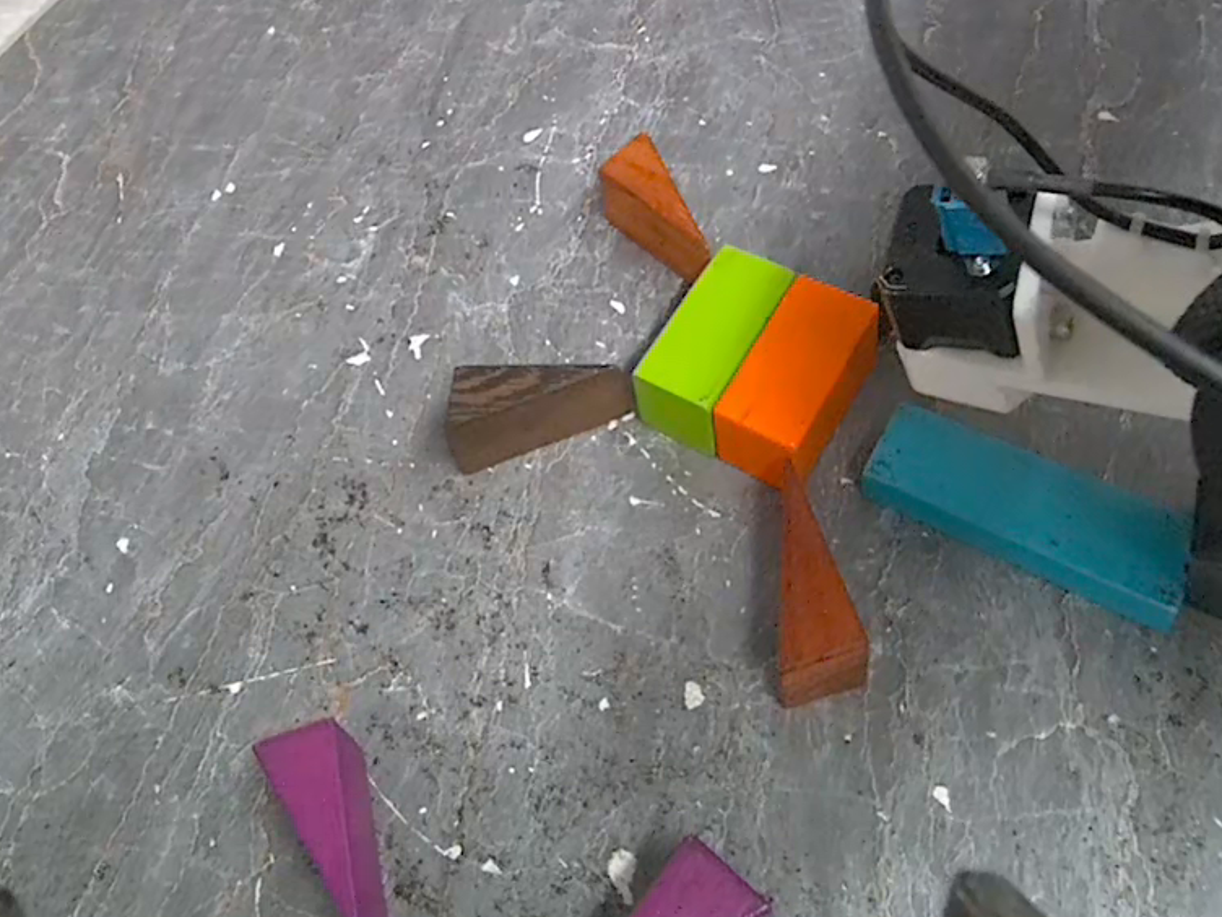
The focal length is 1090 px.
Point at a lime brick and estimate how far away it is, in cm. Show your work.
Pixel: (712, 338)
Endpoints: (664, 436), (747, 254)
Apparent size = √((747 − 664)² + (436 − 254)²) = 200 px
Actual size ≈ 6.6 cm
Depth = focal length × actual size / apparent size = 1090 × 6.6 / 200 = 36.0 cm
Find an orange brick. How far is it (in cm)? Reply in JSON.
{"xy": [800, 387], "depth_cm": 34.7}
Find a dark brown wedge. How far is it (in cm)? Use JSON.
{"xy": [538, 413], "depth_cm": 37.8}
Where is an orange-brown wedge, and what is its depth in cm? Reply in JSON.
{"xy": [813, 607], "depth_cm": 30.6}
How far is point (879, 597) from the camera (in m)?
0.334
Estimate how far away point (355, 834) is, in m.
0.308
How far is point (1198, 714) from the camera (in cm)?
29.5
